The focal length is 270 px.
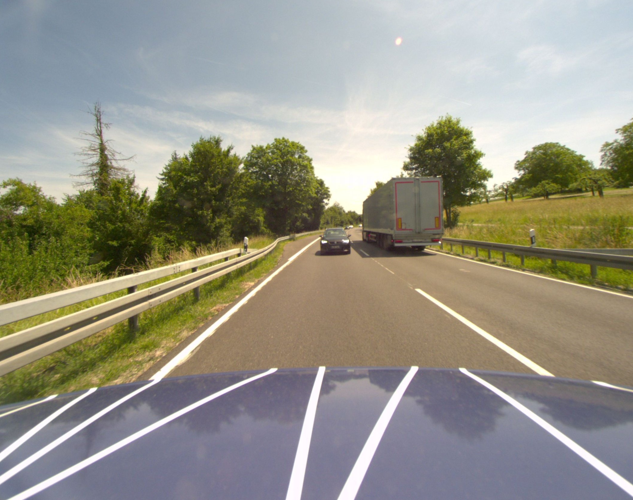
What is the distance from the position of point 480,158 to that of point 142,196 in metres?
27.7

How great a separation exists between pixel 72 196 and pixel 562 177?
254 feet

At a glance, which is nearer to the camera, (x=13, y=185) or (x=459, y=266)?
(x=459, y=266)

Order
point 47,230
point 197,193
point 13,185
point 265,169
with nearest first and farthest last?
1. point 13,185
2. point 47,230
3. point 197,193
4. point 265,169

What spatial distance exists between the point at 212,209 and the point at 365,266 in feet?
36.1

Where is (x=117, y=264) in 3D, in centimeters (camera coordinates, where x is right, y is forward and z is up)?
(-1401, 1973, -99)

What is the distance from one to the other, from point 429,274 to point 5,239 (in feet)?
53.8

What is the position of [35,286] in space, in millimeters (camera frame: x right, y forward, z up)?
(-9791, 9887, -1240)

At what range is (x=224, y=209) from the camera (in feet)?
59.0

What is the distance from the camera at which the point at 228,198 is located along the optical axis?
19470 millimetres

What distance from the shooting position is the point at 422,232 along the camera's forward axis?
1216cm

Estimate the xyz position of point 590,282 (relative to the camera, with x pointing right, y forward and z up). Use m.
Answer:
(7.10, 7.00, -0.84)

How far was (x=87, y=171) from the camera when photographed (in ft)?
81.1

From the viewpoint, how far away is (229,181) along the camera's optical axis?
17.4 metres

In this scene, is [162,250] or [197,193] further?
[162,250]

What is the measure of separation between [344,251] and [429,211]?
7162 millimetres

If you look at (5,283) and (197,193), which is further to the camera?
(197,193)

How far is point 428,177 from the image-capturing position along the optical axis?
11859 millimetres

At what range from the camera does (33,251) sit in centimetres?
1217

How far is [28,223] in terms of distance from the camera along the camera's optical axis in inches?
461

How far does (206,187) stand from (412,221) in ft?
38.5

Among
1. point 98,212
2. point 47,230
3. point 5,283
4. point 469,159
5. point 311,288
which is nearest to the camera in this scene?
point 311,288

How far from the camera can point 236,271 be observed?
811cm
